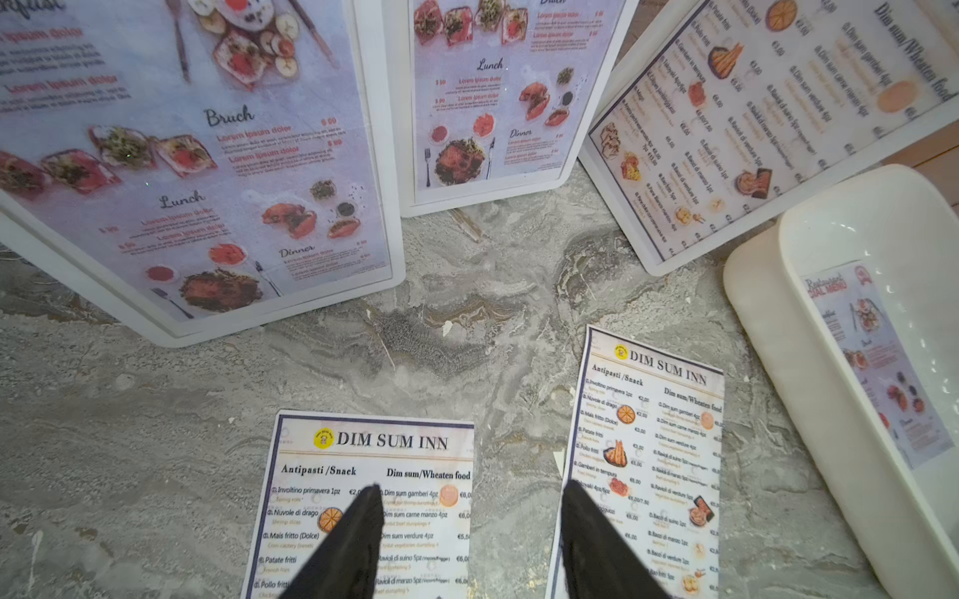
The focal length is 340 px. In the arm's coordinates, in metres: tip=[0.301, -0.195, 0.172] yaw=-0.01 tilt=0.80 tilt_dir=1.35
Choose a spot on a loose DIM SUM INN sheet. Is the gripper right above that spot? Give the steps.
Loose DIM SUM INN sheet: at (373, 466)
Spot straight below the gripper: (426, 450)
Gap right in the image ~ -0.036 m
Gap up in the image ~ -0.008 m
Image right, in the arm's axes = (cos(yaw), sin(yaw)) = (cos(-0.01), sin(-0.01)) = (1.000, -0.010)
Image up, in the arm's axes = (-sin(yaw), cos(yaw)) = (0.010, 1.000)
Move = gap right * image right + gap up * image up = -0.036 * (1.000, -0.010) + (-0.008) * (0.010, 1.000) = (-0.036, -0.008) m
New position = tip + move = (0.301, -0.195) + (-0.036, -0.008) = (0.265, -0.203) m
Distance to move = sqrt((-0.036)**2 + (-0.008)**2) = 0.037 m
Lined up (within 0.02 m)? 0.037 >= 0.02, so no
